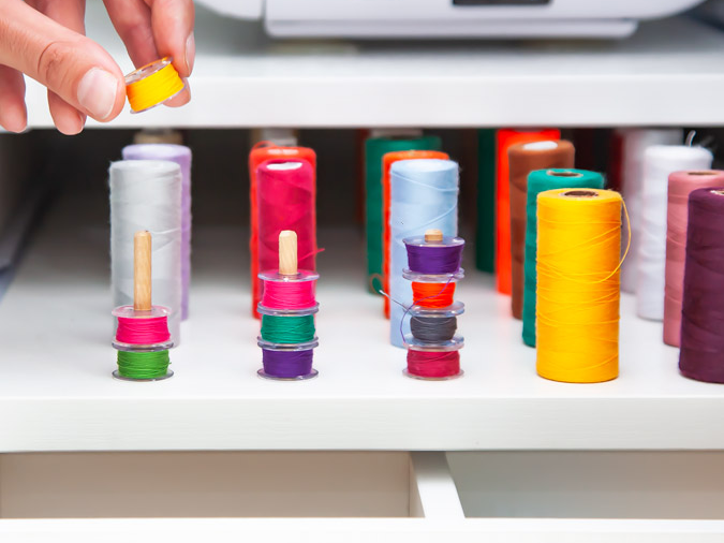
The width of the yellow thread spool at (x=577, y=285) is 28 millimetres.
In this image, the depth of the silver grey thread spool at (x=154, y=216) is roughly 632 millimetres.
Measured along its longest side, the yellow thread spool at (x=577, y=285) is about 65 millimetres.
The width across the silver grey thread spool at (x=154, y=216) works out to 25 millimetres.
